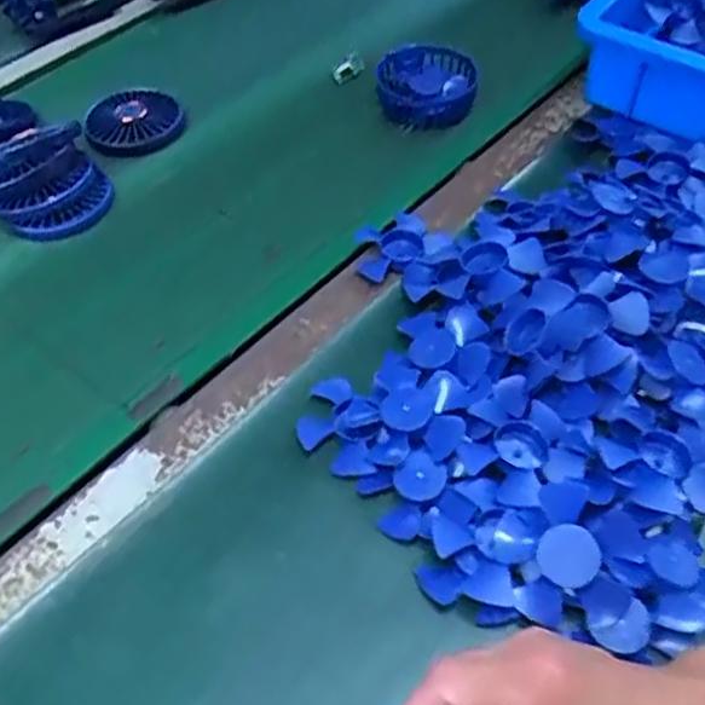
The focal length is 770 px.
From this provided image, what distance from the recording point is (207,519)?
0.428 m

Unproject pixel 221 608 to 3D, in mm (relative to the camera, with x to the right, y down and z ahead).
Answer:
(-69, 135, 406)

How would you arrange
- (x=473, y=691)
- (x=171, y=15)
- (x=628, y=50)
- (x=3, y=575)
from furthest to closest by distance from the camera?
(x=171, y=15)
(x=628, y=50)
(x=3, y=575)
(x=473, y=691)

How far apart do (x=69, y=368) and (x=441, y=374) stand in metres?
0.258

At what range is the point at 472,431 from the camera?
1.499 feet

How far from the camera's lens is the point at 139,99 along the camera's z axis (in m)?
0.684

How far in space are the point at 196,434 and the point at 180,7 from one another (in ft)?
1.728

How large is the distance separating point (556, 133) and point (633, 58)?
3.37 inches

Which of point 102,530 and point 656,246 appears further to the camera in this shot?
point 656,246

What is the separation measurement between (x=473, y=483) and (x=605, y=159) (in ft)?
1.069

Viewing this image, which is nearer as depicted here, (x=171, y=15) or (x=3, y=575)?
(x=3, y=575)

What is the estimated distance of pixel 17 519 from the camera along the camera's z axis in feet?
1.477

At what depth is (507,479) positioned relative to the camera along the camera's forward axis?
43.7cm

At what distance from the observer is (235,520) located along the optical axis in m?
0.431

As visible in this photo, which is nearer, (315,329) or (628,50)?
(315,329)

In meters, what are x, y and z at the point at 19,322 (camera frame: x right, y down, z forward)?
(-0.248, -0.023, 0.575)

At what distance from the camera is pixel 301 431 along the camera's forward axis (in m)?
0.471

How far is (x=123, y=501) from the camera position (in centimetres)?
45.7

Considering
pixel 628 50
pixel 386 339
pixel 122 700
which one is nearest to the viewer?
pixel 122 700

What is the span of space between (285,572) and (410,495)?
0.267 feet

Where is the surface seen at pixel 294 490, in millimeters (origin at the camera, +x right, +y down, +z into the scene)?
(-34, 80, 447)

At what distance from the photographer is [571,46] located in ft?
2.662

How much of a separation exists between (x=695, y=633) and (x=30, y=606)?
13.45 inches
